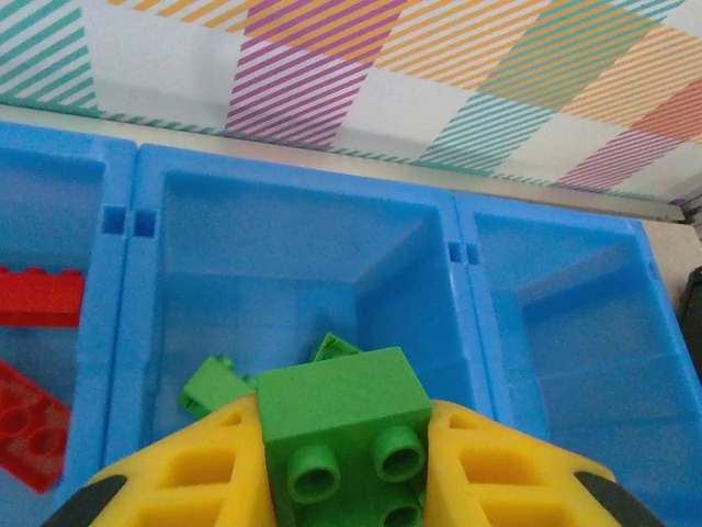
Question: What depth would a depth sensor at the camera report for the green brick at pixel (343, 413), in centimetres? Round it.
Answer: The estimated depth of the green brick at pixel (343, 413) from the camera is 8 centimetres.

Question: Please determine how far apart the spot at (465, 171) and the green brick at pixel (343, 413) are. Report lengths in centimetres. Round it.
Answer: As the crow flies, the spot at (465, 171) to the green brick at pixel (343, 413) is 39 centimetres.

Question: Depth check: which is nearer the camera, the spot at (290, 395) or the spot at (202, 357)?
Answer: The spot at (290, 395) and the spot at (202, 357) differ in depth, and the closer of them is the spot at (290, 395).

